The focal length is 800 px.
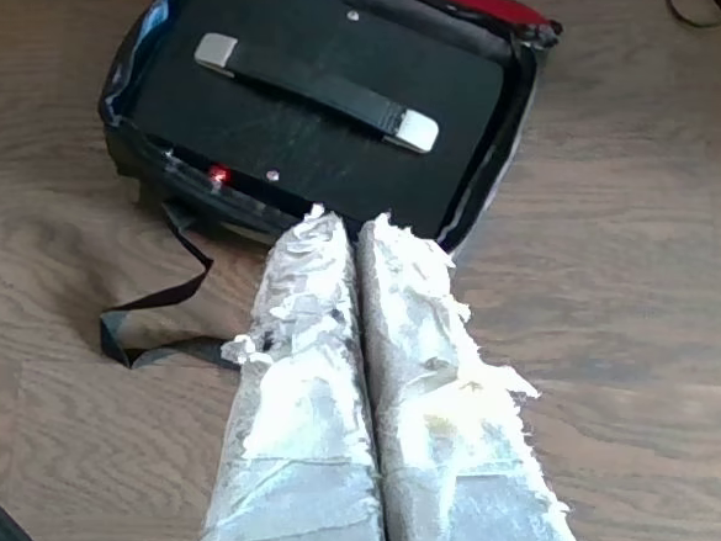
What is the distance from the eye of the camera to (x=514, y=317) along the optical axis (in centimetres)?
72.2

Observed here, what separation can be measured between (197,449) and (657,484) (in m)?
0.393

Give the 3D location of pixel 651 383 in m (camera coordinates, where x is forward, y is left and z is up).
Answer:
(0.714, -0.250, -0.100)

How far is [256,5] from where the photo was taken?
62.8 cm

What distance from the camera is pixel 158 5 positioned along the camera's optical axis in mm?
608

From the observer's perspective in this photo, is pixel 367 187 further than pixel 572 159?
No

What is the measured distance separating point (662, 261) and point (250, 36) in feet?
1.368

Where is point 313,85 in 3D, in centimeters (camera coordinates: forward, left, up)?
(60.1, 3.8, 13.9)

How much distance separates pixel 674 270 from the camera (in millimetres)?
744

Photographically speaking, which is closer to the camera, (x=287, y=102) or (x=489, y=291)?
(x=287, y=102)

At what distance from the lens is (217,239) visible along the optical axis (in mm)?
713

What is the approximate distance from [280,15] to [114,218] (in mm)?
247

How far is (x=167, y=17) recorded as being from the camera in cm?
61.7

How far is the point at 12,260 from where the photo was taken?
2.325ft

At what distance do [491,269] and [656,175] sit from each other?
0.598 ft

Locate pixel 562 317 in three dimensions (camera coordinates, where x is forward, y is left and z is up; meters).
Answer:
(0.725, -0.176, -0.042)

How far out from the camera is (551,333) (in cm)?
72.0

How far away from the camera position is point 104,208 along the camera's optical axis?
72.8cm

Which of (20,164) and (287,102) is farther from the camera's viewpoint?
(20,164)

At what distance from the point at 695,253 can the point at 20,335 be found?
0.617m

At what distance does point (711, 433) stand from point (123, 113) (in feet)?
1.829
